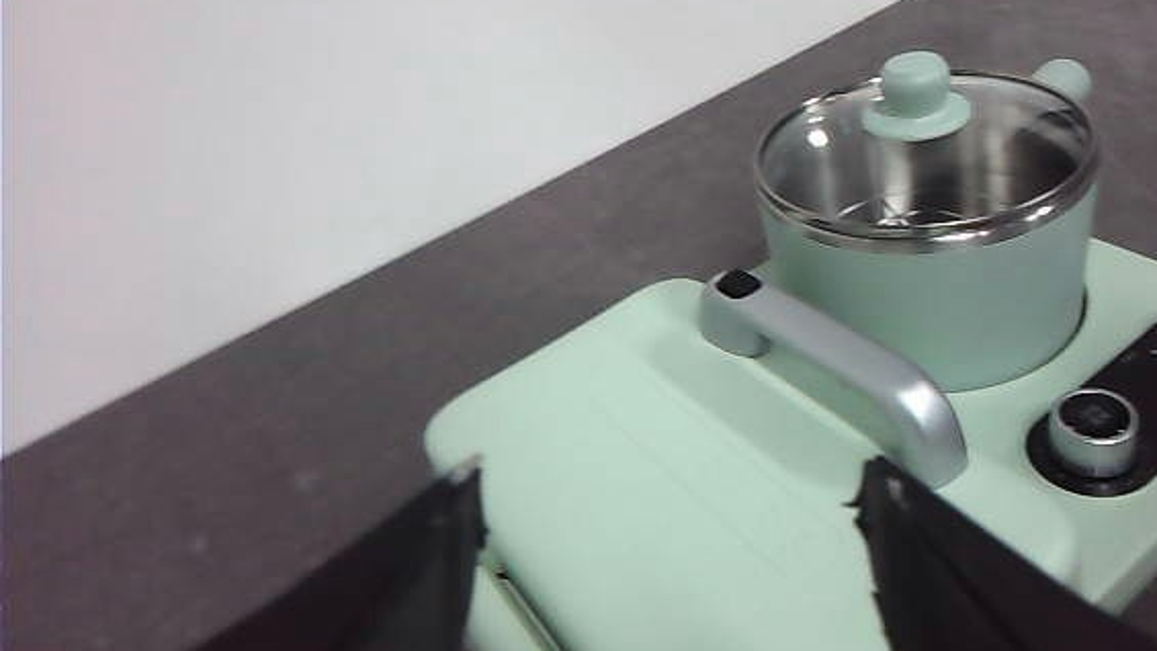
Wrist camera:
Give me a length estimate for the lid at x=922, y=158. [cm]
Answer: approximately 15.3 cm
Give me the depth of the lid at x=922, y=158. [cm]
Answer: approximately 44.0 cm
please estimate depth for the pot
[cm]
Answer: approximately 38.8 cm
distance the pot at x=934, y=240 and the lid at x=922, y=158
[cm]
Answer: approximately 6.6 cm
